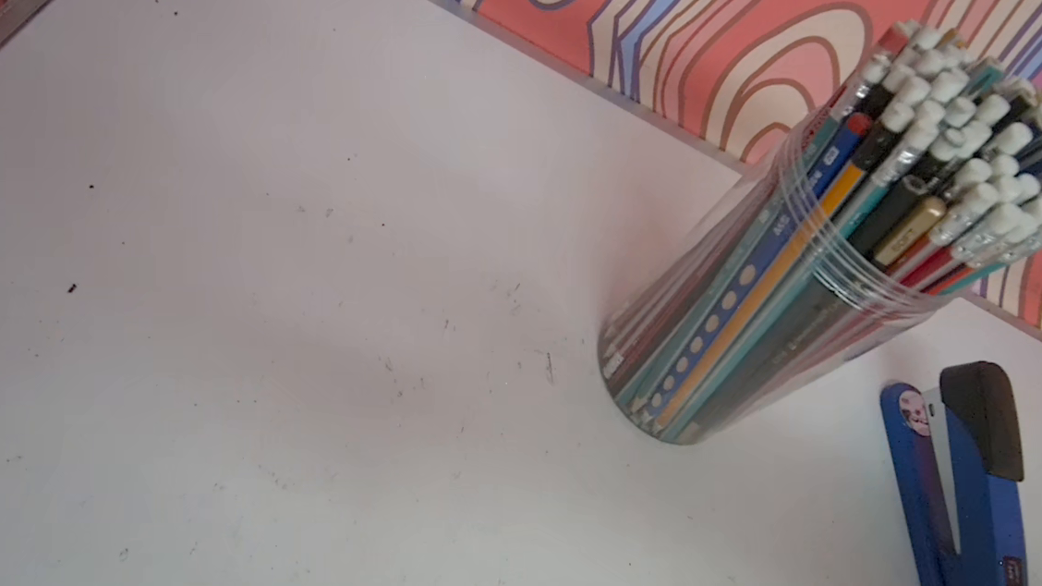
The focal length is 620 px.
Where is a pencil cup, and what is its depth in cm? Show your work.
Location: (770, 304)
Edge pixels: (697, 228), (804, 383)
Apparent size = √((804 - 697)² + (383 - 228)²) = 188 px
Real size ≈ 7.7 cm
Distance from the camera = focal length × real size / apparent size = 620 × 7.7 / 188 = 25.4 cm
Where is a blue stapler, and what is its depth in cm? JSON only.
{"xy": [950, 427], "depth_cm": 35.6}
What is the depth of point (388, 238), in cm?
32.4
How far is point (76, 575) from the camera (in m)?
0.224
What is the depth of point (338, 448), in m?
0.272
